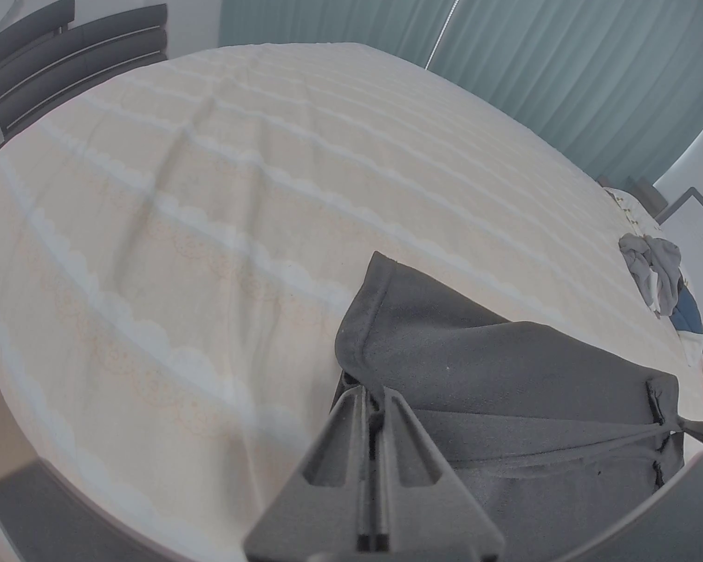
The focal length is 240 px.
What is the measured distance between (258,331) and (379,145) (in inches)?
9.60

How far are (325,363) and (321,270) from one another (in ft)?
0.191

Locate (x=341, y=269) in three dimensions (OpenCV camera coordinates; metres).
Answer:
(-0.006, -0.007, 0.157)

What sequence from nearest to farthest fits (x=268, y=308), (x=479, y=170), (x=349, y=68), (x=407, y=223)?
(x=268, y=308), (x=407, y=223), (x=479, y=170), (x=349, y=68)

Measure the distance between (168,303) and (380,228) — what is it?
152 millimetres

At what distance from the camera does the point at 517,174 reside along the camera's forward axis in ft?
1.165

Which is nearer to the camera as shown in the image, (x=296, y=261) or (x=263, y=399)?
(x=263, y=399)

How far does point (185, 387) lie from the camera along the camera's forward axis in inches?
3.88

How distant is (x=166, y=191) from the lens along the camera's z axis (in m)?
0.149

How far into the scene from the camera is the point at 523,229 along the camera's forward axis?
25.3cm

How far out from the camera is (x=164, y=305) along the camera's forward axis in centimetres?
11.4

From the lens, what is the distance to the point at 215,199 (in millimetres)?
158

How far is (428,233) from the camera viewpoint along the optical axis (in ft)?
0.650

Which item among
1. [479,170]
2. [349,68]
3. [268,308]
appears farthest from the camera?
[349,68]

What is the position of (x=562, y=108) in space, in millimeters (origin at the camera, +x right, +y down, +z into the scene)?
(1201, -993, 873)

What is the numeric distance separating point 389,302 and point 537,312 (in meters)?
0.155

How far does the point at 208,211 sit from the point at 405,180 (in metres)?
0.184

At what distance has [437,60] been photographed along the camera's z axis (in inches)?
39.26

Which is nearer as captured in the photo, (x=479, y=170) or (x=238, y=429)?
(x=238, y=429)

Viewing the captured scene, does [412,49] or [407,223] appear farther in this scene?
[412,49]

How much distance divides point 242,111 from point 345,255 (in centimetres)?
22.6

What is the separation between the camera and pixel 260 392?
0.108m

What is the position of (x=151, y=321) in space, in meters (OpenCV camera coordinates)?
(-0.107, 0.023, 0.108)
